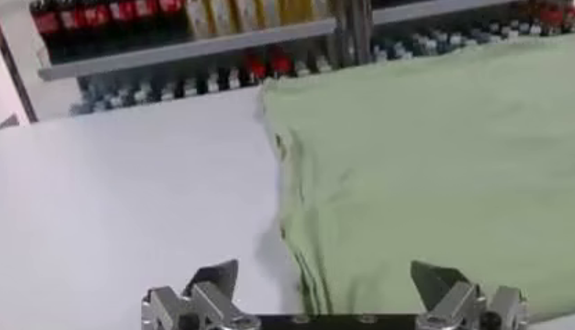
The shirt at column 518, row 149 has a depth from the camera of 387 mm.
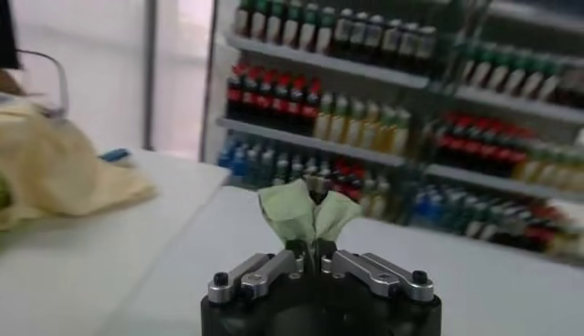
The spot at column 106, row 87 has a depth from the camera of 2006 mm.
